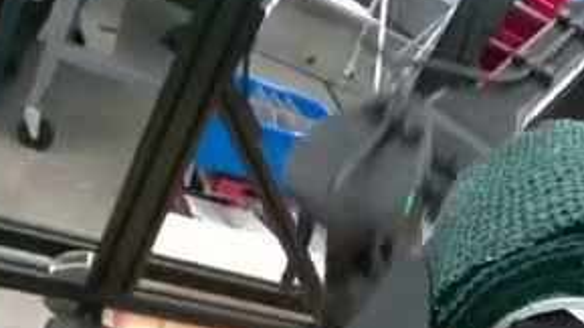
Where along the depth axis is pixel <407, 294>, counting from the camera? Roughly is fine.
Answer: 0.1m.
how far away is pixel <122, 146> from the camera in this shot
(1) 4.4m (2) 2.6m
Answer: 2
Depth check: which is nearer the camera, pixel <35, 112> or pixel <130, 37>?
(1) pixel <130, 37> (2) pixel <35, 112>
Answer: 2
Say how far pixel <35, 112> is from pixel <122, 146>.
(1) 0.4m (2) 0.3m
Answer: 1
How long would a straight line from pixel <1, 316> to pixel <63, 122> be?
(1) 2.2m (2) 1.1m
Answer: 2
Range to pixel <63, 122>?
(1) 1.6m (2) 1.0m (3) 2.6m (4) 4.0m
Answer: 3
